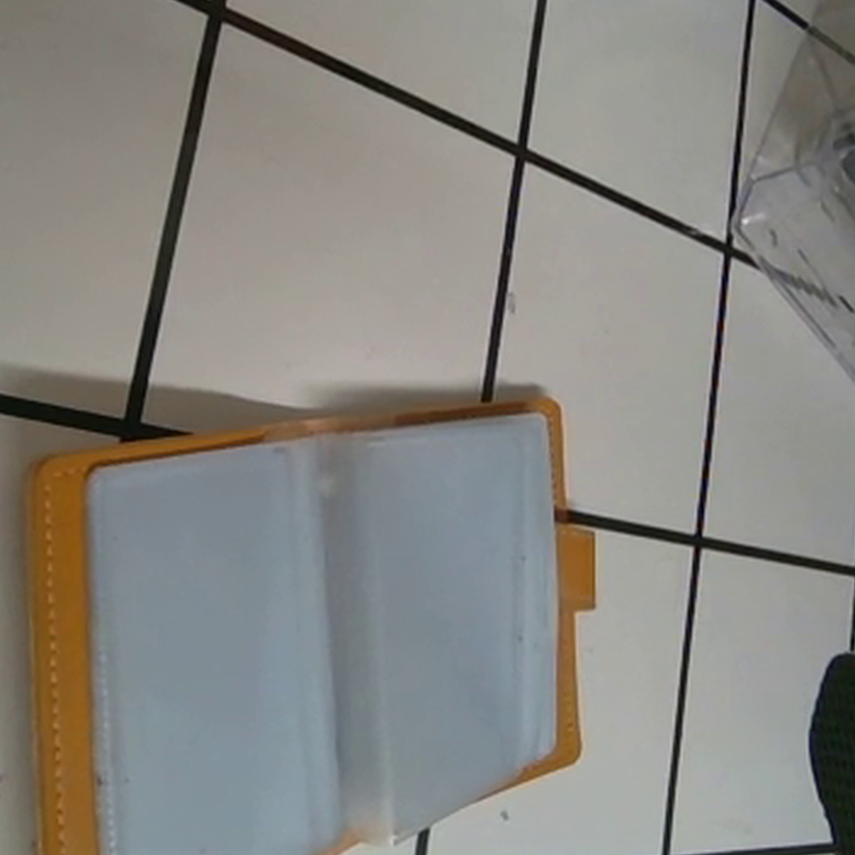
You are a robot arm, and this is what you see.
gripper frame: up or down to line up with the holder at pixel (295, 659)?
down
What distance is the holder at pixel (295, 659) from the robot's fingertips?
about 13.0 centimetres
